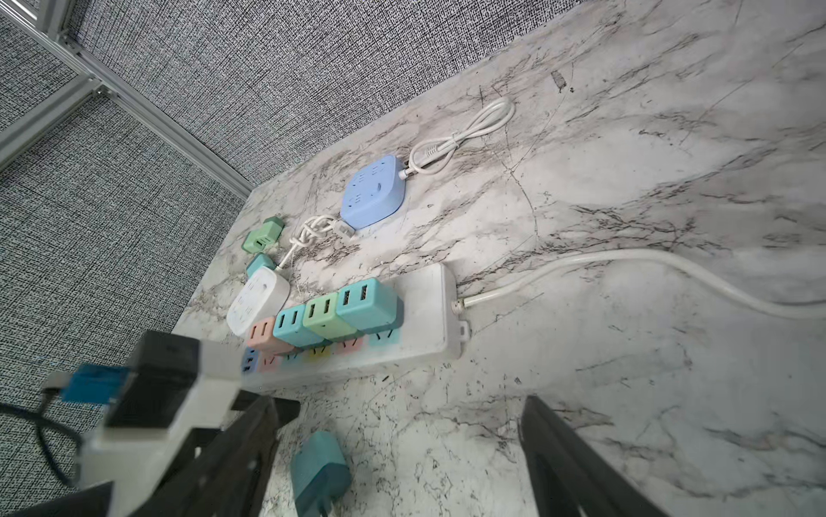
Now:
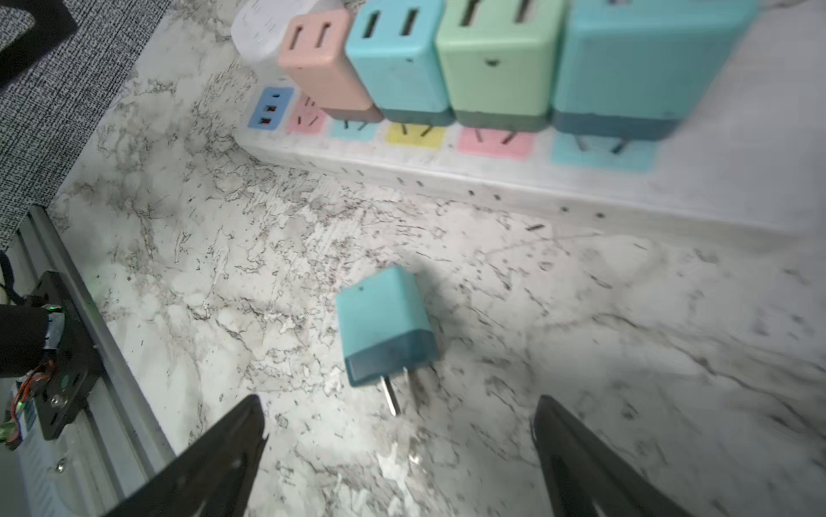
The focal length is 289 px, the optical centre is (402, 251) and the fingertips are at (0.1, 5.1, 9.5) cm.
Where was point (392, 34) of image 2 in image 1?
[289, 324]
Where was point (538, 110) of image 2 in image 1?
[354, 331]
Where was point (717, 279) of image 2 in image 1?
[452, 375]
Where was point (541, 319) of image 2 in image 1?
[395, 430]
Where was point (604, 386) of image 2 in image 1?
[424, 454]
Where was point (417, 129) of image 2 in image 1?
[319, 349]
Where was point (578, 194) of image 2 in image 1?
[380, 360]
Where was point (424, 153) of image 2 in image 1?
[323, 361]
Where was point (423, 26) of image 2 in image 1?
[298, 319]
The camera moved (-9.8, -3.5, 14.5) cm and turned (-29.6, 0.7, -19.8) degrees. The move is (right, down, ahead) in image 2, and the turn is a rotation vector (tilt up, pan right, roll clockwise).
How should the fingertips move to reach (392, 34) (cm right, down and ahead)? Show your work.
Match in image 1: (289, 324)
Lens distortion: small
Without the rotation = (289, 324) rotated by (29.6, -0.7, 19.8) degrees = (288, 128)
Parallax in x = 288 - 392 = -104 px
Pixels from centre = 288 - 402 = -114 px
Depth = (focal length * move right - pixels from centre * move ahead) / parallax = (289 * (-9.8) - (-114) * 14.5) / (-104) = (-2832.2 - (-1653)) / (-104) = -1179.2 / (-104) = 11.3 cm
Right of the camera ~ -0.4 cm
Down from the camera ~ -7.9 cm
Offset = (right, down, depth) - fingertips = (-0.4, -7.9, 11.3) - (0.1, 5.1, 9.5) = (-0.5, -13.0, 1.8) cm
Between the fingers? no
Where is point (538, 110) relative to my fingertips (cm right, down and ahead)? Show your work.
Match in image 1: (354, 331)
Lens distortion: small
Without the rotation = (354, 331) rotated by (29.6, -0.7, 19.8) degrees = (352, 159)
Parallax in x = 352 - 538 = -186 px
Pixels from centre = 352 - 402 = -50 px
Depth = (focal length * move right - pixels from centre * move ahead) / parallax = (289 * (-9.8) - (-50) * 14.5) / (-186) = (-2832.2 - (-725)) / (-186) = -2107.2 / (-186) = 11.3 cm
Right of the camera ~ 5.3 cm
Down from the camera ~ -5.1 cm
Offset = (right, down, depth) - fingertips = (5.3, -5.1, 11.3) - (0.1, 5.1, 9.5) = (5.2, -10.2, 1.8) cm
Between the fingers? no
